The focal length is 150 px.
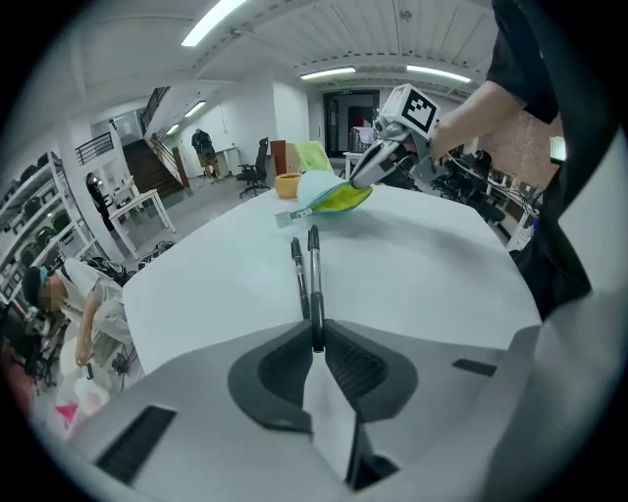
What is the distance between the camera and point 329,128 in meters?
4.264

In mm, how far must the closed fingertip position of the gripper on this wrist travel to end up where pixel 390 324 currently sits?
72

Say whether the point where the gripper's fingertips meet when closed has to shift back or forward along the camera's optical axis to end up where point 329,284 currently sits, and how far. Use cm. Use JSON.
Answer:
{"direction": "forward", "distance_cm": 6.3}

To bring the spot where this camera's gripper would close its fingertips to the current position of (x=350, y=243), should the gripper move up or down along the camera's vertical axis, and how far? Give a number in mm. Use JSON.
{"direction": "up", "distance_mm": 64}

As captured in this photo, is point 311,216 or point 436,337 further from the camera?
point 311,216

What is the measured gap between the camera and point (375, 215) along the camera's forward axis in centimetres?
31.1

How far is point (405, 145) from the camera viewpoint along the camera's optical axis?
17.7 cm

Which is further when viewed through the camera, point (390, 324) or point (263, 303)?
point (263, 303)

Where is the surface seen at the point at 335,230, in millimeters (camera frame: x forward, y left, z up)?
(265, -36, 35)

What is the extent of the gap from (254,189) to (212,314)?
3139mm

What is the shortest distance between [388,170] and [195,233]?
0.409m

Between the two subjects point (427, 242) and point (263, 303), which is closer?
point (263, 303)

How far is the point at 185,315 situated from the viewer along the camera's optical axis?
0.137 m

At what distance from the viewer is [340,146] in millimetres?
4949

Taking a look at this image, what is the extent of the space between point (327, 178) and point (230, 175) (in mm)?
4336

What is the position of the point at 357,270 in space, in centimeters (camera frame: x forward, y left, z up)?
(18.9, -5.6, -2.6)

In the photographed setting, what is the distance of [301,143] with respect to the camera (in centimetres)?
42.4

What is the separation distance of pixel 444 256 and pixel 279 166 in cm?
364.3

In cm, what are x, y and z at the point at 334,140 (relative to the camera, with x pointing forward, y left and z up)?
(461.5, -68.4, 396.2)

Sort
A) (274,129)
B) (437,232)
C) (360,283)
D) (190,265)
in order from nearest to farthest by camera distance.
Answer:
1. (360,283)
2. (190,265)
3. (437,232)
4. (274,129)

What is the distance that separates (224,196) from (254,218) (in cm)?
345.8

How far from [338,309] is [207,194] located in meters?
3.666

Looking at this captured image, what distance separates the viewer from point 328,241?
241 millimetres

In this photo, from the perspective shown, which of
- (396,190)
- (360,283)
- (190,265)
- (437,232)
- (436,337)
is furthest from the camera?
(396,190)

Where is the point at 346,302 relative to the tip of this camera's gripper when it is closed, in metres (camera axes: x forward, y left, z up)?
(0.043, -0.026, -0.003)

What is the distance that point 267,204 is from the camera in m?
0.386

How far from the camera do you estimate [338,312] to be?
0.472 feet
